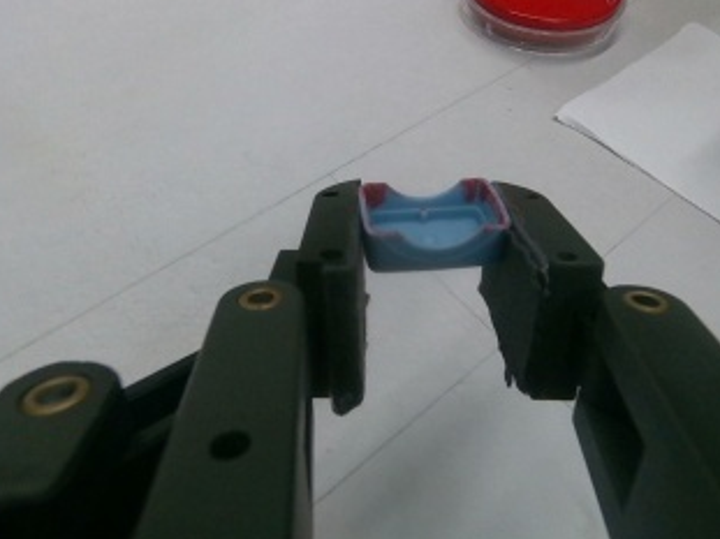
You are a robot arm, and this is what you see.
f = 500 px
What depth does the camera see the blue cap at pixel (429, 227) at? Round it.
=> 0.09m
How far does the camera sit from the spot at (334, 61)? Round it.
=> 0.24m
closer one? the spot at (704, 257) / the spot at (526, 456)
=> The spot at (526, 456)
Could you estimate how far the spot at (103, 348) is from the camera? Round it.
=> 0.16m
